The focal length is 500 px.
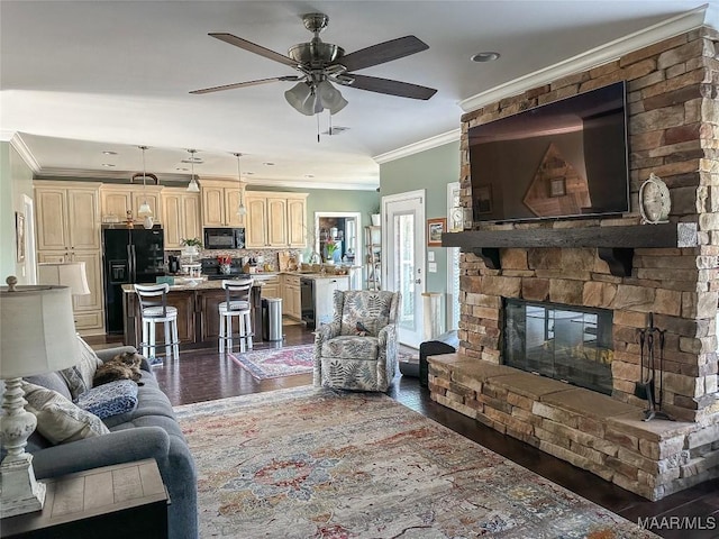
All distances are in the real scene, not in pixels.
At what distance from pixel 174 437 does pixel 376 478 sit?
129 cm

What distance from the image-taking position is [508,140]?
3979mm

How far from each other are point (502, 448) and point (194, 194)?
23.6ft

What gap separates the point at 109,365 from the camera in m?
3.61

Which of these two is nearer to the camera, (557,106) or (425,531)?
(425,531)

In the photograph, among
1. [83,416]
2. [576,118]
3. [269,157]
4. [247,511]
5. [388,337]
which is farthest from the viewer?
[269,157]

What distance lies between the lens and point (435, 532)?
8.34 ft

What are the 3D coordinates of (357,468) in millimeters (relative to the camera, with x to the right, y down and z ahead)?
(-11, 1314, 3266)

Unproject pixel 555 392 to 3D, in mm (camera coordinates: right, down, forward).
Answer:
(1414, 887, 3572)

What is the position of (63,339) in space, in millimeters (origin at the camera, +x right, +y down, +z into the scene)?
(-1014, 240, 1696)

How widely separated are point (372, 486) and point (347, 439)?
73 centimetres

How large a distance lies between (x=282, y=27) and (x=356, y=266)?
7163 mm

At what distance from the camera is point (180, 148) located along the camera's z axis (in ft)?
21.1

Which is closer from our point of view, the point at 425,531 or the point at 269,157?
the point at 425,531

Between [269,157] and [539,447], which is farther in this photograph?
[269,157]

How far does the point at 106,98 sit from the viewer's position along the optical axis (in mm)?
4203

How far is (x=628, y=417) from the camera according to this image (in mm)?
3031

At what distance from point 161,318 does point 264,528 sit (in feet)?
13.4

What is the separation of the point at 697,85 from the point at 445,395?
2968 mm

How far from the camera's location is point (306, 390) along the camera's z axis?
4938mm

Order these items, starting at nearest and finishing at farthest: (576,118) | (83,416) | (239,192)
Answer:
(83,416)
(576,118)
(239,192)

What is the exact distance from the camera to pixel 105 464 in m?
2.10

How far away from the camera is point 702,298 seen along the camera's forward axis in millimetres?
2906
